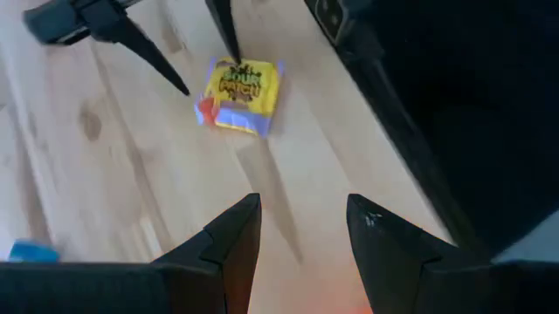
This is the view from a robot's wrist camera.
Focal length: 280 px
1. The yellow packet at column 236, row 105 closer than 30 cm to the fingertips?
yes
